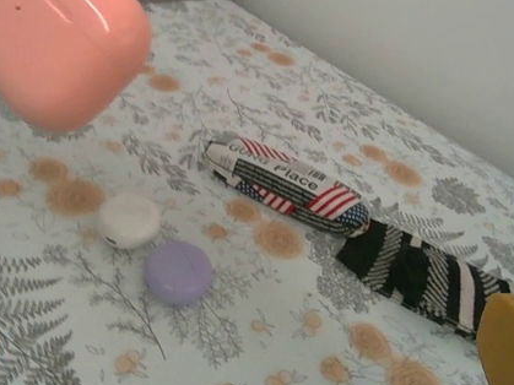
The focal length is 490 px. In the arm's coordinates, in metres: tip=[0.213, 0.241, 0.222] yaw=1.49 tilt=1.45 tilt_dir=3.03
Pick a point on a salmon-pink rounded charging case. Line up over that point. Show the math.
Salmon-pink rounded charging case: at (57, 36)
Going straight down, the gripper lands: below the image
Offset right in the image: about -0.050 m
Offset up in the image: about 0.056 m
Image right, in the arm's axes = (cos(yaw), sin(yaw)) = (cos(1.49), sin(1.49)) = (0.081, 0.997)
Image up, in the arm's axes = (-sin(yaw), cos(yaw)) = (-0.997, 0.081)
Move = offset right * image right + offset up * image up = -0.050 * (0.081, 0.997) + 0.056 * (-0.997, 0.081) = (-0.060, -0.045) m
New position = tip + move = (0.213, 0.241) + (-0.060, -0.045) = (0.153, 0.196) m
Length of the move = sqrt((-0.060)^2 + (-0.045)^2) = 0.075 m
Lined up before moving (within 0.02 m)? 0.075 >= 0.02, so no
